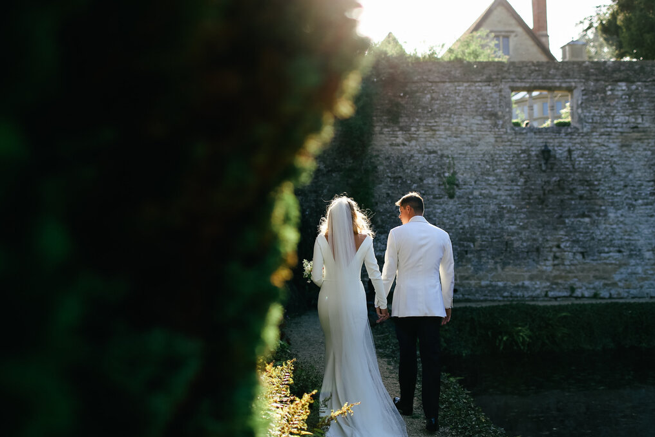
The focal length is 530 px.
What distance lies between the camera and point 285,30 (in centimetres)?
127

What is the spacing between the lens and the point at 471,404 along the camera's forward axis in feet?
17.9

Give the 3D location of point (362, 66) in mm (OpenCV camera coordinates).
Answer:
(98, -430, 1513)

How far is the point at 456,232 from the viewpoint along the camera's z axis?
11.9 meters

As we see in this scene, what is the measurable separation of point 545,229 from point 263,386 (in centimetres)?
1053

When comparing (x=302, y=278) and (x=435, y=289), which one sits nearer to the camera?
(x=435, y=289)

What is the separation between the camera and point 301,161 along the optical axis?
4.69 feet

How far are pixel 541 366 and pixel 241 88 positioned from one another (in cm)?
815

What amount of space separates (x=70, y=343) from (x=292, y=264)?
0.73 metres

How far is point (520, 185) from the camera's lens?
12.1 meters

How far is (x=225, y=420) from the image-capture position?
1333mm

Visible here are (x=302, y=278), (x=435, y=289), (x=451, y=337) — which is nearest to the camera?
(x=435, y=289)

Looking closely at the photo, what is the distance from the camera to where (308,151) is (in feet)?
4.73

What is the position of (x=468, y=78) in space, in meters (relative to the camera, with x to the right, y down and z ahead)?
(3.19, -3.16, 11.98)

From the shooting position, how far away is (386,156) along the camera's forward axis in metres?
12.0

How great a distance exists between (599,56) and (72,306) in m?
58.0

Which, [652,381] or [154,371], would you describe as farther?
[652,381]

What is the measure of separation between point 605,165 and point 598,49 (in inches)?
1857

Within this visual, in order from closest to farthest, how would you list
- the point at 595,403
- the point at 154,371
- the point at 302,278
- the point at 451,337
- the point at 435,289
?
the point at 154,371 < the point at 435,289 < the point at 595,403 < the point at 451,337 < the point at 302,278

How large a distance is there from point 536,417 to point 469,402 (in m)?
0.86

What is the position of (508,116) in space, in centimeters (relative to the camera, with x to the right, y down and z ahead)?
(413, -232, 1208)

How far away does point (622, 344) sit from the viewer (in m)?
9.34

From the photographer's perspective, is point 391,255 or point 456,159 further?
point 456,159
